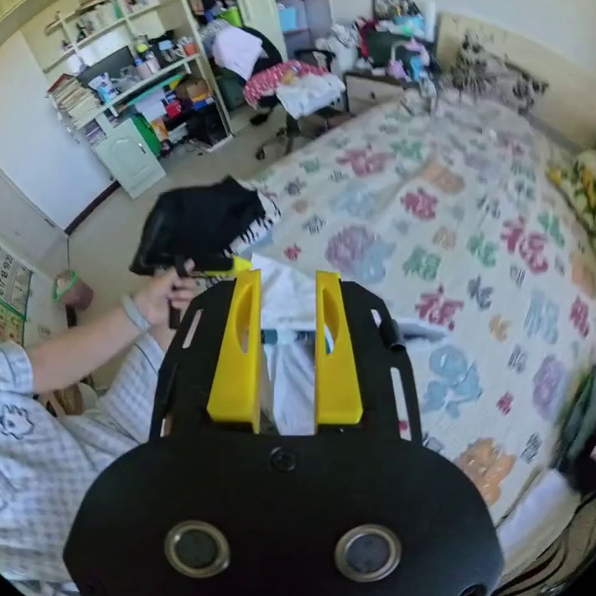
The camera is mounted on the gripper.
(1) Distance of the point at column 340, row 230 from the lens? Measure in centimetres. Return JSON.
Solution: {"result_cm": 66.4}
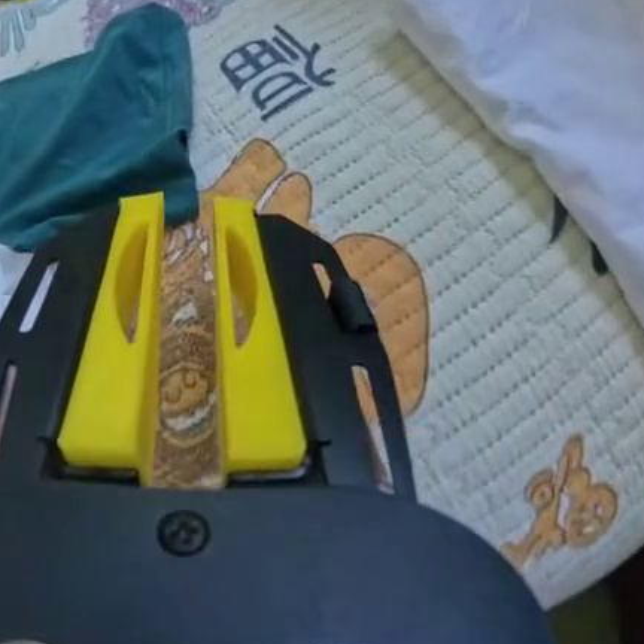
(2) Distance of the point at column 334, row 172 from the lens? Measure in centimetres. Return JSON.
Solution: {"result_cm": 22.1}
